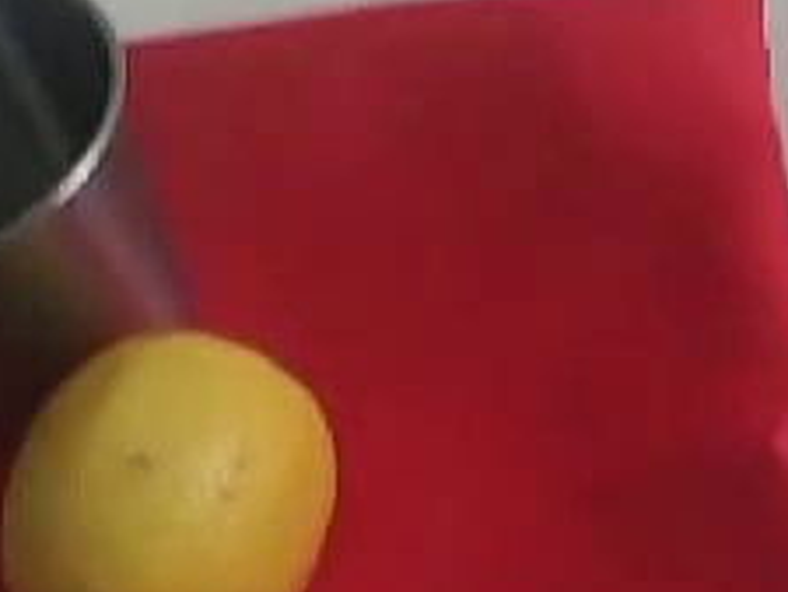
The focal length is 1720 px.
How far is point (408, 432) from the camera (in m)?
0.341
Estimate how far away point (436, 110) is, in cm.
37.1
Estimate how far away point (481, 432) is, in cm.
33.8
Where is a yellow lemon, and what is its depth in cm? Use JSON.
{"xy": [173, 471], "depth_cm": 28.9}
